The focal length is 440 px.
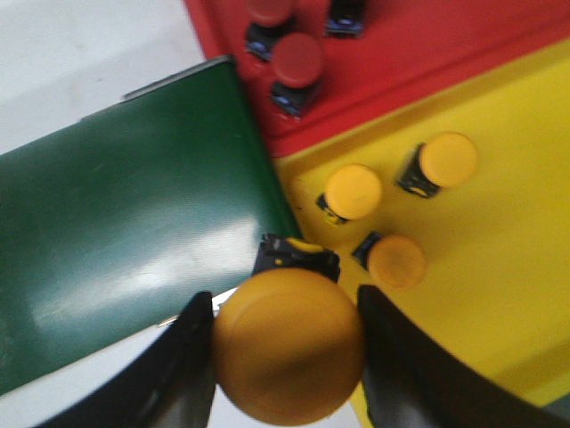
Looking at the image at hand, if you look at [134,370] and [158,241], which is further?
[158,241]

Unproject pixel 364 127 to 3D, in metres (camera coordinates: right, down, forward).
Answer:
(0.064, -0.059, 0.342)

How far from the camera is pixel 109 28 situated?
38.2 cm

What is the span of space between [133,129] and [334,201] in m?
0.146

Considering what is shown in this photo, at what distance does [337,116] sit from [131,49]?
0.188 meters

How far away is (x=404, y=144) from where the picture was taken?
36.9 cm

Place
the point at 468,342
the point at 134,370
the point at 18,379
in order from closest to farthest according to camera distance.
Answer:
1. the point at 134,370
2. the point at 18,379
3. the point at 468,342

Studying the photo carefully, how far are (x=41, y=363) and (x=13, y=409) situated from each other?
4.26 inches

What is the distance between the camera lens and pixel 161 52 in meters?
0.380

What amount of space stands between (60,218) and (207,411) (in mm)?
242

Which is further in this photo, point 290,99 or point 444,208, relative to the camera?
point 444,208

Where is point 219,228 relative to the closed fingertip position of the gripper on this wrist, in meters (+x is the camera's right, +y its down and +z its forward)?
(-0.046, -0.015, 0.181)

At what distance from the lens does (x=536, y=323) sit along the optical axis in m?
0.356

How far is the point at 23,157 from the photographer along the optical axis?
0.300 m

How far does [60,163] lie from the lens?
300mm

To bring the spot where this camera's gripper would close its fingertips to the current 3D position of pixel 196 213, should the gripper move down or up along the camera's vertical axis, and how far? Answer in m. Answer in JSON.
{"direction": "up", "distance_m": 0.025}

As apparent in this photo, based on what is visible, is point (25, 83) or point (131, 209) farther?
point (25, 83)

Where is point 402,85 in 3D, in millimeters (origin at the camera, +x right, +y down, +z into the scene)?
(101, -100, 371)

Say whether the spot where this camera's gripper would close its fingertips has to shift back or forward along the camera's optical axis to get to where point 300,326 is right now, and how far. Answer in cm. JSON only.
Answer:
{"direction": "back", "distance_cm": 1.8}

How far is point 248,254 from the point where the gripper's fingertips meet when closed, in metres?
0.182

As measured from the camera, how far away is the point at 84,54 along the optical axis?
380 millimetres

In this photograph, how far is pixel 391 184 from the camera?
14.40 inches

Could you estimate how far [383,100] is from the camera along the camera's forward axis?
0.343 metres

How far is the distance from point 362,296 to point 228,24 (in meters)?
0.329

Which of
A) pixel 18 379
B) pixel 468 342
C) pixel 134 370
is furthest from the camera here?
pixel 468 342

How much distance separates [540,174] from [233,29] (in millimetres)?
284

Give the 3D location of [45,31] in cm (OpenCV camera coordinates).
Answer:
(-20.4, -14.8, 38.1)
